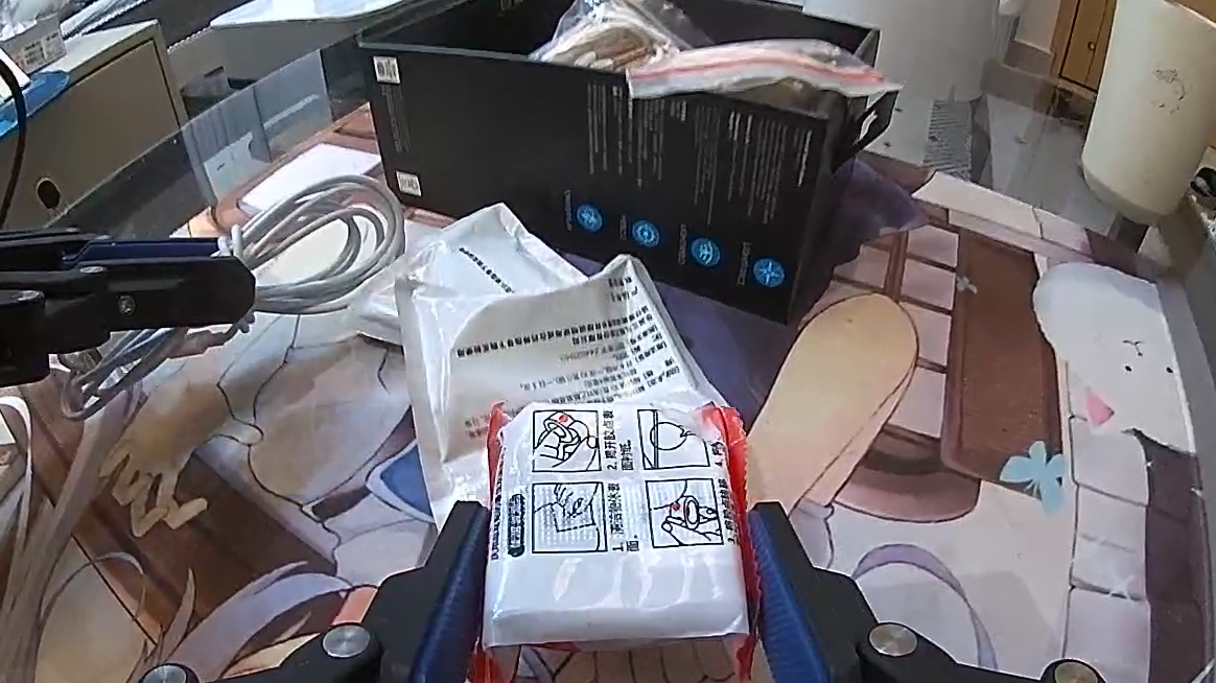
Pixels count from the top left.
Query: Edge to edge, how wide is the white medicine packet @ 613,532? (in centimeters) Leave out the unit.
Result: 4.3
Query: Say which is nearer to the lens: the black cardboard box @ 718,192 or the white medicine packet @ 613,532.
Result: white medicine packet
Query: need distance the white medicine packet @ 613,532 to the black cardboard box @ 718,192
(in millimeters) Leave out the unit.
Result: 115
